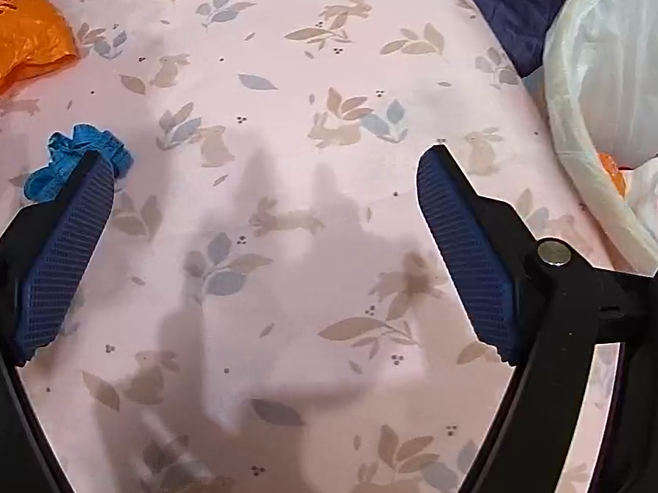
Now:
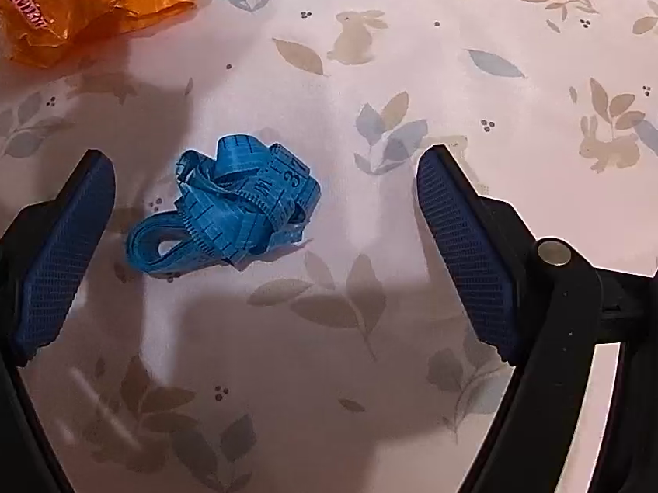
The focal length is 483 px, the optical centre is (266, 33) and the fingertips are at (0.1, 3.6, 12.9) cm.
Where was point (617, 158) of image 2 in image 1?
[340, 139]
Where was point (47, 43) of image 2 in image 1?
out of view
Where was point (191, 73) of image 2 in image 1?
[71, 96]
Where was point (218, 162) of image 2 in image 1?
[72, 139]
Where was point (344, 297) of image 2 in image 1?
[139, 218]
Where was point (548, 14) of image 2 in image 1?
[308, 47]
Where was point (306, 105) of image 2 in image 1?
[131, 111]
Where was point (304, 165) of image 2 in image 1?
[119, 141]
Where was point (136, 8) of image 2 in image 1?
[39, 59]
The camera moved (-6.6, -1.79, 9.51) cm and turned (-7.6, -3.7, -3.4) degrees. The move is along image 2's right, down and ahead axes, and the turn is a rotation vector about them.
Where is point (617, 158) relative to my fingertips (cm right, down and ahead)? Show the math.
Same point in image 1: (340, 139)
Lens distortion: too large to triangulate
Depth by eye ≈ 11.8 cm
Right of the camera ≈ 11.0 cm
Down from the camera ≈ 3.9 cm
From the fingertips = (right, down, depth) - fingertips = (11.0, 3.9, 11.8) - (0.1, 3.6, 12.9) = (10.9, 0.3, -1.1) cm
Between the fingers? no
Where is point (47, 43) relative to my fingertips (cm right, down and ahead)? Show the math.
Same point in image 1: out of view, so can't triangulate
Depth by eye ≈ 15.5 cm
Right of the camera ≈ -7.6 cm
Down from the camera ≈ 0.3 cm
From the fingertips = (right, down, depth) - fingertips = (-7.6, 0.3, 15.5) - (0.1, 3.6, 12.9) = (-7.7, -3.3, 2.6) cm
Between the fingers? no
